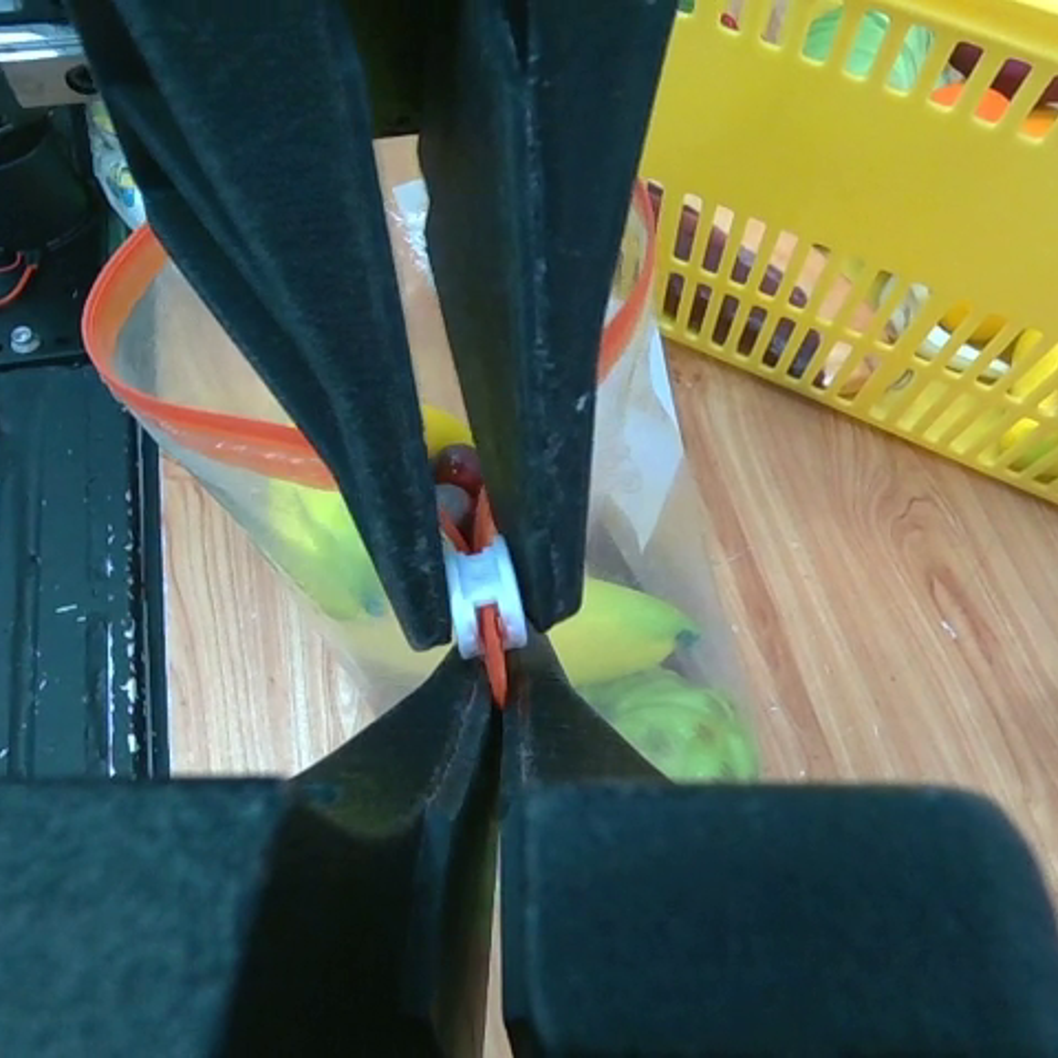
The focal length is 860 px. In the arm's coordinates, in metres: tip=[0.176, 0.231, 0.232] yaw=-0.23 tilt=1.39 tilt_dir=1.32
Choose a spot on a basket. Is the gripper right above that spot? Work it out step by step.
Basket: at (995, 265)
Spot straight below the gripper: (507, 636)
Gap right in the image: about 0.191 m
Gap up in the image: about 0.193 m
Image right, in the arm's axes = (cos(yaw), sin(yaw)) = (cos(-0.23), sin(-0.23)) = (0.974, -0.228)
Image up, in the arm's axes = (-sin(yaw), cos(yaw)) = (0.228, 0.974)
Move = gap right * image right + gap up * image up = 0.191 * (0.974, -0.228) + 0.193 * (0.228, 0.974) = (0.230, 0.144) m
Target = tip + move = (0.176, 0.231) + (0.230, 0.144) = (0.406, 0.375) m
Length of the move = sqrt(0.230^2 + 0.144^2) = 0.271 m
Lined up (within 0.02 m)? 0.271 >= 0.02, so no
